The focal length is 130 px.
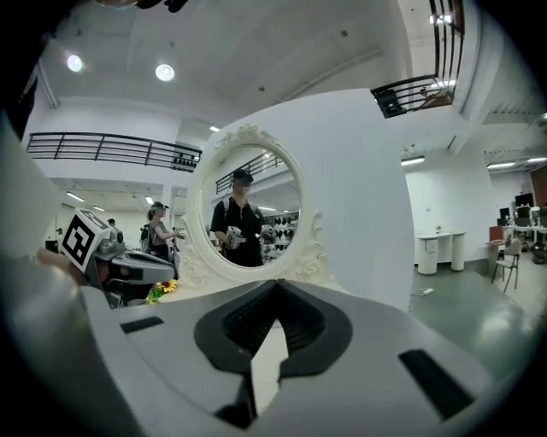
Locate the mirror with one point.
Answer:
(249, 214)

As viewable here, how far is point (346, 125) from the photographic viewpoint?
672 mm

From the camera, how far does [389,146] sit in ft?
1.742

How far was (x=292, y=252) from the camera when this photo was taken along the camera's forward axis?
1.675 ft

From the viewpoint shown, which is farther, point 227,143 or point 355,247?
point 355,247

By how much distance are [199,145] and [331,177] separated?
4.746 m

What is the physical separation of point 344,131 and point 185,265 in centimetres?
114.2

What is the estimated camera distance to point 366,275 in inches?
22.70

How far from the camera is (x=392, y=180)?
0.529 meters

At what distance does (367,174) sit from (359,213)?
225 mm

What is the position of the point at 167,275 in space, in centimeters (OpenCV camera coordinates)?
(-17.7, 9.4, 16.1)

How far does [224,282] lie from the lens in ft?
1.616

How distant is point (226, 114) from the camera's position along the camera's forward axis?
385.5cm

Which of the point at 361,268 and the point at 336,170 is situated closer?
the point at 361,268

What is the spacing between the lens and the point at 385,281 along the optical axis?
51.3 centimetres

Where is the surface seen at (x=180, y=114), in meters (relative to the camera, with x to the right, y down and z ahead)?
(-3.064, -3.275, 2.903)

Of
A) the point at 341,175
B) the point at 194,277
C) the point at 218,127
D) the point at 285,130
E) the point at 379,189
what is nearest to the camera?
the point at 194,277

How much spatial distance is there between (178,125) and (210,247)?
16.178ft
